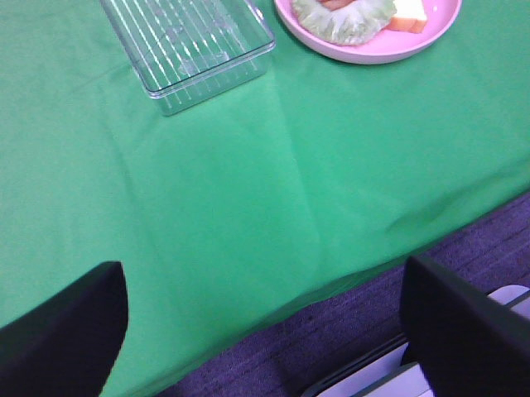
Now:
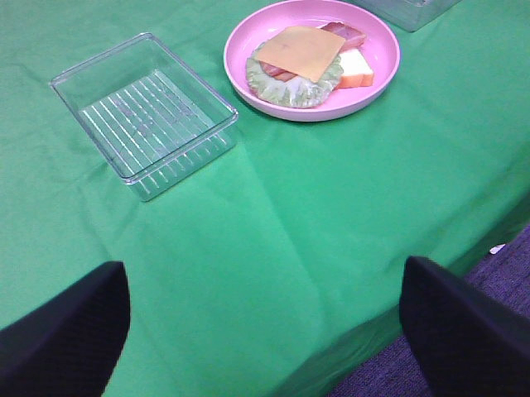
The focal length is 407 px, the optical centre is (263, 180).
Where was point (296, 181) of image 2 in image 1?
[319, 124]
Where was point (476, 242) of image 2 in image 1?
[477, 217]
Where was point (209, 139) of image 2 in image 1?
[241, 64]
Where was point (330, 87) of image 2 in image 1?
[378, 27]
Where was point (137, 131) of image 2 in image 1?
[165, 34]
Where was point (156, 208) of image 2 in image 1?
[176, 124]
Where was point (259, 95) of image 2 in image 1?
[301, 21]
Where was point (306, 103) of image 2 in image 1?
[348, 41]
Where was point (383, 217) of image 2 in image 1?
[398, 178]
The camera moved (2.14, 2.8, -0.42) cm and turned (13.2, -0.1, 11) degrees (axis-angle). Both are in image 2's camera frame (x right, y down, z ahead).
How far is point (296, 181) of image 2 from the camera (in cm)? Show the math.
In image 1: (319, 124)
Lens distortion: small
Without the rotation = (319, 124) rotated by (-13.2, 0.1, -11) degrees = (317, 208)
Disparity in y = 208 - 181 = 27 px
Pixels from centre = 208 - 180 = 28 px
Depth = (focal length * move down - pixels from centre * move ahead) / disparity = (407 * 2.8 - 28 * (-0.42)) / 27 = (1139.6 - (-11.76)) / 27 = 1151.36 / 27 = 42.6 cm
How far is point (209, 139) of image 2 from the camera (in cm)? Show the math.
In image 1: (241, 64)
Lens distortion: small
Without the rotation = (241, 64) rotated by (-13.2, 0.1, -11) degrees = (230, 166)
Disparity in y = 166 - 139 = 27 px
Pixels from centre = 166 - 180 = -14 px
Depth = (focal length * move down - pixels from centre * move ahead) / disparity = (407 * 2.8 - (-14) * (-0.42)) / 27 = (1139.6 - 5.88) / 27 = 1133.72 / 27 = 42.0 cm
